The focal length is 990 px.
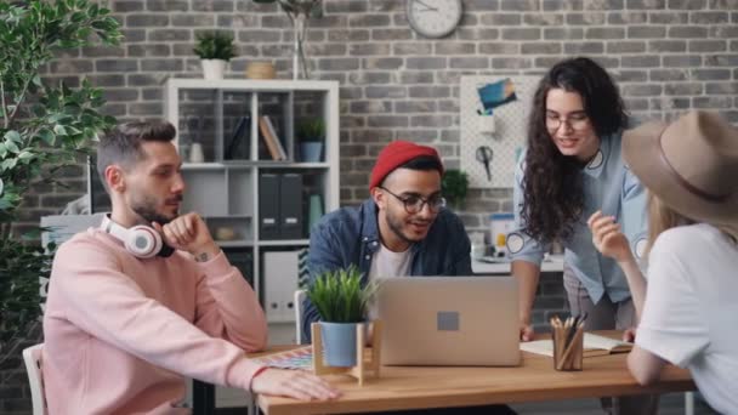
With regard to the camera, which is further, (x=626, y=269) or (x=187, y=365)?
(x=626, y=269)

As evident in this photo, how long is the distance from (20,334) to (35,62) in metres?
1.03

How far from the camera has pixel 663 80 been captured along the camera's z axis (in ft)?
19.1

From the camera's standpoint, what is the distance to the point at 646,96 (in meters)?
5.82

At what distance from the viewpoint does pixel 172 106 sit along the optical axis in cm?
504

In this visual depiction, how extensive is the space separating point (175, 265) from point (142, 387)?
42 cm

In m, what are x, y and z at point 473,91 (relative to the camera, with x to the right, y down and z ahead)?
(0.60, -0.66, 5.68)

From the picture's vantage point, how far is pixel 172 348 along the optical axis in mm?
2123

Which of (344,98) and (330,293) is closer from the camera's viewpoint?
(330,293)

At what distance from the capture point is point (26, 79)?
147 inches

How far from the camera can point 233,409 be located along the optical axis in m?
5.24

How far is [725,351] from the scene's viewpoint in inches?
80.4

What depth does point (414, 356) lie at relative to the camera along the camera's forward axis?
239 centimetres

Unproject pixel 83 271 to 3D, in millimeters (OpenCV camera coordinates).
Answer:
(-659, 147, 2285)

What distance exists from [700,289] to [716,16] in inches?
167

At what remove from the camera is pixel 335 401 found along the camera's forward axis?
79.6 inches

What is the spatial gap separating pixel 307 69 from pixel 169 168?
9.88 feet

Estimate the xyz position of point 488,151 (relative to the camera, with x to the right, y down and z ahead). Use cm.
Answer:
(69, -32, 571)

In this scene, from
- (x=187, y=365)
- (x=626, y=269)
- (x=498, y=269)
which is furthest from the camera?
(x=498, y=269)

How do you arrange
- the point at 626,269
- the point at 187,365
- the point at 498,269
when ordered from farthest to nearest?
the point at 498,269 → the point at 626,269 → the point at 187,365

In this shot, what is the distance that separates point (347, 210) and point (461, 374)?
94 centimetres

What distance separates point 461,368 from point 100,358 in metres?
0.85
